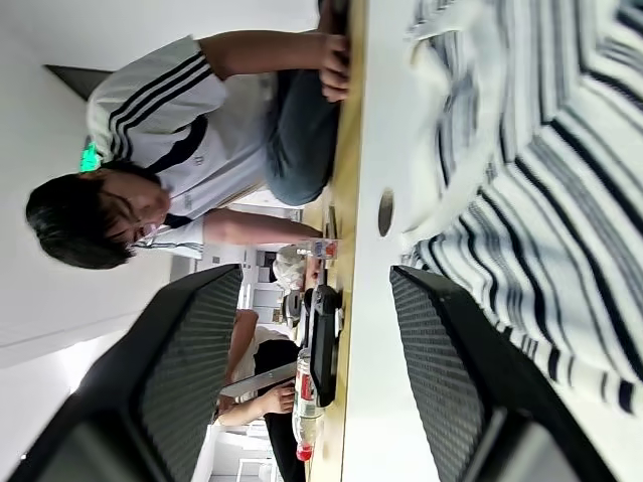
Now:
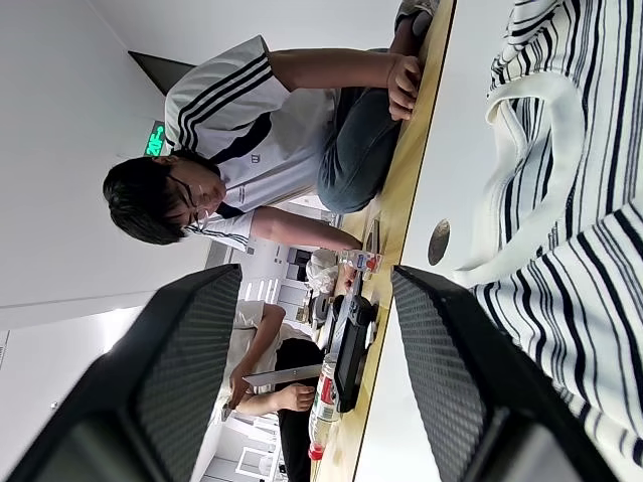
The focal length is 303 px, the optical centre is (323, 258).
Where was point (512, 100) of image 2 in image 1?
[431, 39]
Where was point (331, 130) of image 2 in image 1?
[272, 120]
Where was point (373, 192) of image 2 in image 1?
[325, 179]
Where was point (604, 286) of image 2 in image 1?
[551, 209]
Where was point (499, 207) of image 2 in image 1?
[434, 156]
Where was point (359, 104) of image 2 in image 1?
[295, 90]
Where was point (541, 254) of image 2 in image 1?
[481, 191]
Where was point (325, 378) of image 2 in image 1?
[302, 375]
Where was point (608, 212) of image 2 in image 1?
[543, 124]
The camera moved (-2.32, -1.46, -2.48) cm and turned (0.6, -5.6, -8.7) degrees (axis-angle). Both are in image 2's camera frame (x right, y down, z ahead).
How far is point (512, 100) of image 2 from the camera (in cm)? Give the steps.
Match in image 1: (431, 39)
Lens distortion: small
With the camera's turn undone = (431, 39) rotated by (-0.6, 5.6, 8.7) degrees = (498, 56)
Disparity in y = 56 - 100 = -44 px
Pixels from centre = 56 - 258 = -202 px
Depth = (focal length × move down - pixels from centre × move ahead) / disparity = (303 × (-1.46) - (-202) × (-2.48)) / (-44) = (-442.38 - 500.96) / (-44) = -943.34 / (-44) = 21.4 cm
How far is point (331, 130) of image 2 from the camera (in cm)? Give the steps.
Match in image 1: (272, 120)
Lens distortion: small
With the camera's turn undone = (272, 120) rotated by (-0.6, 5.6, 8.7) degrees = (323, 121)
Disparity in y = 121 - 130 = -9 px, too small to triangulate
Estimated depth ≈ 90.1 cm
